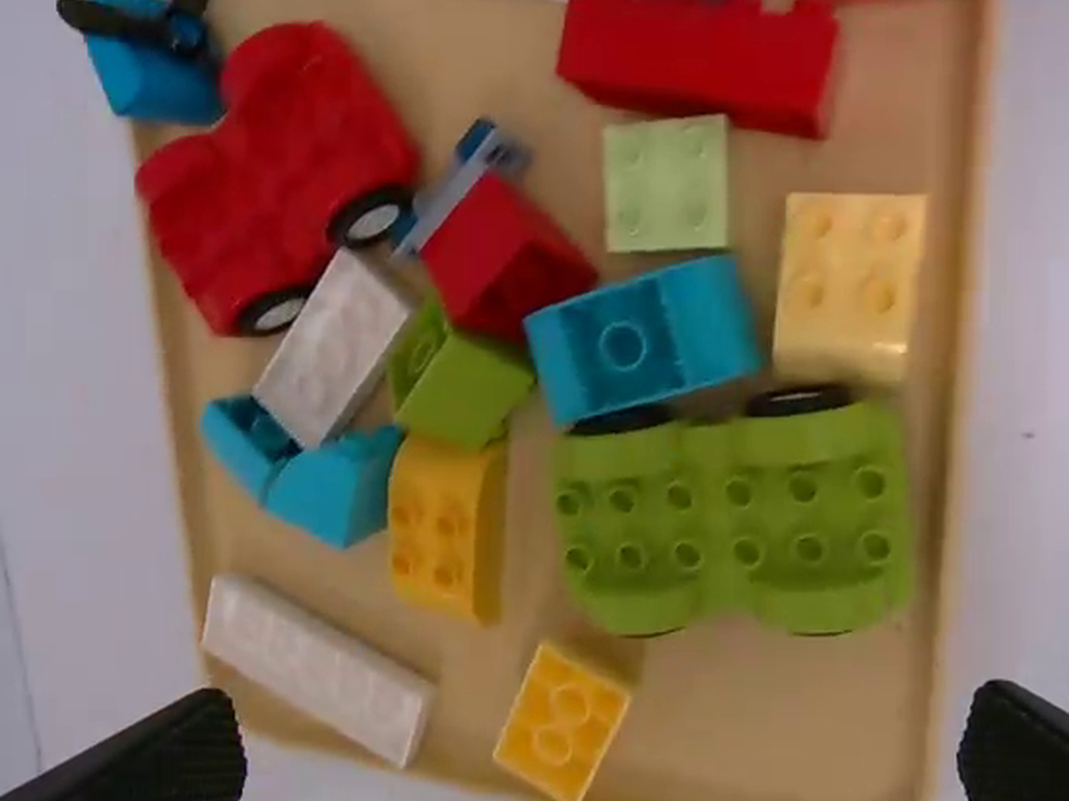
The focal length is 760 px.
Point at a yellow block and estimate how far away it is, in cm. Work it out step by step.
Location: (449, 489)
Endpoints: (442, 607), (450, 447)
Span in pixels = √((450 - 442)² + (607 - 447)²) = 160 px
Physical span ≈ 5.1 cm
Distance from the camera = focal length × physical span / span in pixels = 760 × 5.1 / 160 = 24.2 cm
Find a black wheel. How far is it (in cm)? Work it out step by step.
Location: (371, 214)
Endpoints: (353, 199), (388, 233)
Span in pixels = √((388 - 353)² + (233 - 199)²) = 49 px
Physical span ≈ 1.4 cm
Distance from the camera = focal length × physical span / span in pixels = 760 × 1.4 / 49 = 21.7 cm
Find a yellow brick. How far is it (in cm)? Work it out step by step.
Location: (852, 247)
Endpoints: (840, 377), (857, 194)
Span in pixels = √((857 - 840)² + (377 - 194)²) = 184 px
Physical span ≈ 4.4 cm
Distance from the camera = focal length × physical span / span in pixels = 760 × 4.4 / 184 = 18.2 cm
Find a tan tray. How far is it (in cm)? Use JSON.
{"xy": [767, 745], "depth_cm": 23.5}
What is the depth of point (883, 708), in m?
0.220
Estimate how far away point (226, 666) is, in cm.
30.6
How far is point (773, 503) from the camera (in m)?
0.197
